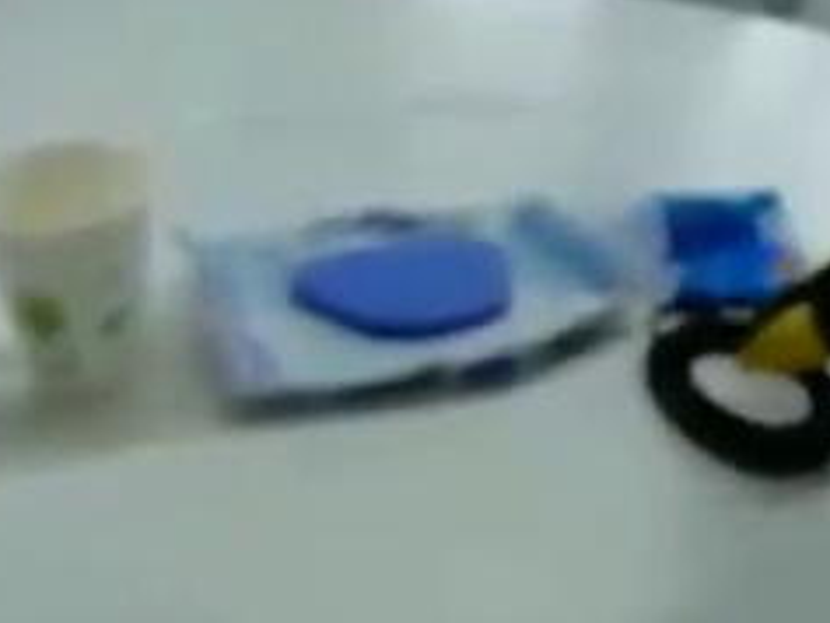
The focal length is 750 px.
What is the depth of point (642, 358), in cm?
34.4
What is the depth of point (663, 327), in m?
0.362
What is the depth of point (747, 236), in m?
0.422
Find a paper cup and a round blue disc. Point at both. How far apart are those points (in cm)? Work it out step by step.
Paper cup: at (68, 204), depth ≈ 23.5 cm
Round blue disc: at (411, 285), depth ≈ 33.0 cm
Difference in the image plane ≈ 12.0 cm
Depth difference = 33.0 - 23.5 = 9.5 cm
Total distance = sqrt(difference in the image plane^2 + depth difference^2) = sqrt(12.0^2 + 9.5^2) = 15.3 cm
